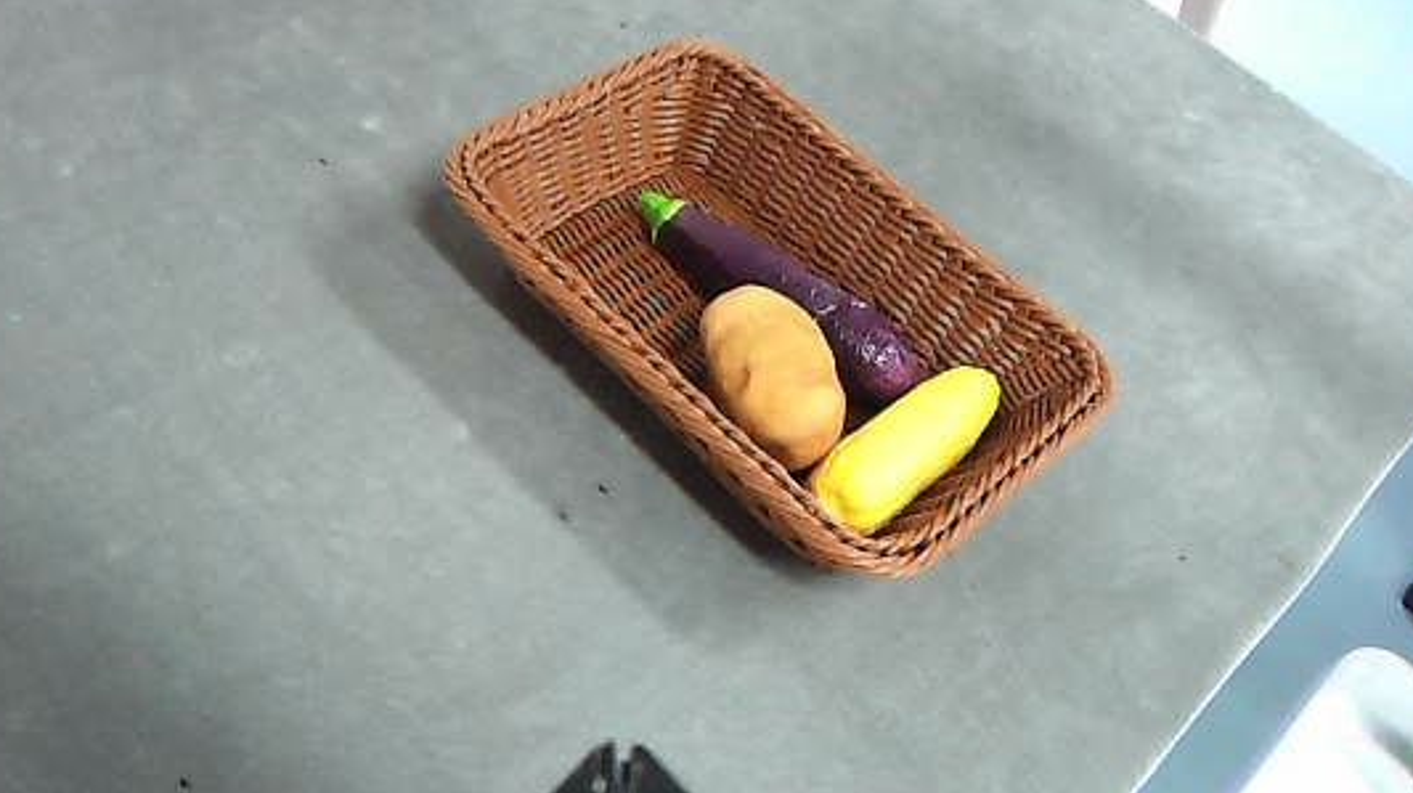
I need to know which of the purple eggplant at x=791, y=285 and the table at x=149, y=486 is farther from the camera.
the purple eggplant
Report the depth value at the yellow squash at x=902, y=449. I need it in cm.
52.0 centimeters
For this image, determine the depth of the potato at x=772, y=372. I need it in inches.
20.9 inches
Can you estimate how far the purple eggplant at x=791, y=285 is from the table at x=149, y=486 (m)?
0.310 meters
